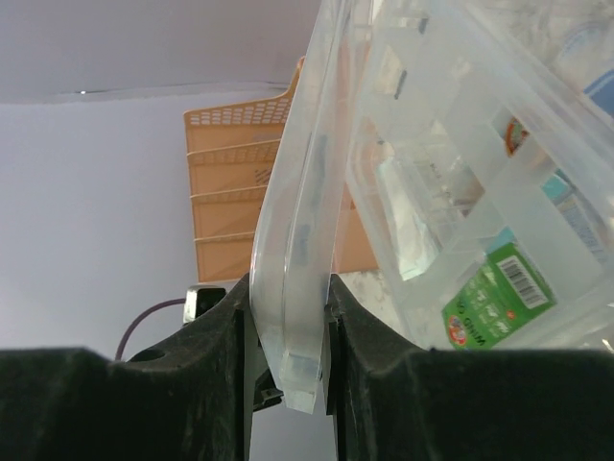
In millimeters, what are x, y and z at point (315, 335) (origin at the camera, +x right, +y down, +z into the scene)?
(2, 33, 122)

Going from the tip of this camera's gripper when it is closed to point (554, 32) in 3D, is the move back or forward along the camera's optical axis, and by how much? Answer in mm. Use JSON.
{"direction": "forward", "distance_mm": 112}

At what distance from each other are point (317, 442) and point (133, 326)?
479mm

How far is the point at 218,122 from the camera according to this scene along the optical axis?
2.507 feet

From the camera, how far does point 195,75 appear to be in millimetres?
791

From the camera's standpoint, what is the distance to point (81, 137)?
0.795 m

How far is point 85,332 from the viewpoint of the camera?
0.758m

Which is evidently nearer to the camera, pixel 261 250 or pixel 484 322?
pixel 261 250

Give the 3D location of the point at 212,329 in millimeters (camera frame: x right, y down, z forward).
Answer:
(-22, 23, 88)

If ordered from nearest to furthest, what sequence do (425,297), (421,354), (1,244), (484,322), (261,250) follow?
(421,354)
(261,250)
(484,322)
(425,297)
(1,244)

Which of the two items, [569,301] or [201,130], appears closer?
[569,301]

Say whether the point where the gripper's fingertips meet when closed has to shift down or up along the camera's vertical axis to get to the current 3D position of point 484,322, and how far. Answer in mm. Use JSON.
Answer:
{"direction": "down", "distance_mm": 22}

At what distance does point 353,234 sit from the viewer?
50.6 cm

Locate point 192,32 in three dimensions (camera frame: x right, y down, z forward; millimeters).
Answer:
(-203, -349, 653)

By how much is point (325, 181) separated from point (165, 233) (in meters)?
0.755

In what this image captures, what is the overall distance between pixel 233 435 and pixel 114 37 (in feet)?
2.432

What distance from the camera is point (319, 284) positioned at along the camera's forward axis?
12.1 centimetres

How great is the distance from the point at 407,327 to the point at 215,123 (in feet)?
2.131

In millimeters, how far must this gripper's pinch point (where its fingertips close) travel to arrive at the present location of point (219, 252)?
643

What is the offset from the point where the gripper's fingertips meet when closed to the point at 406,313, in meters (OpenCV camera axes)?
(0.068, 0.033, 0.089)

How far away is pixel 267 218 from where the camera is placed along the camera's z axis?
0.123 metres

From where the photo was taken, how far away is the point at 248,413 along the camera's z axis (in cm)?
10.4

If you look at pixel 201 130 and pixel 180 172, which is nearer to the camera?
pixel 201 130

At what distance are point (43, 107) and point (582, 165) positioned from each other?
958mm

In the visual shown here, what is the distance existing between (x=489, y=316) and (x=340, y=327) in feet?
0.345

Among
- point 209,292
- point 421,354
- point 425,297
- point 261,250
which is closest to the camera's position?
point 421,354

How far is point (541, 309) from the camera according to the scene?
0.143 metres
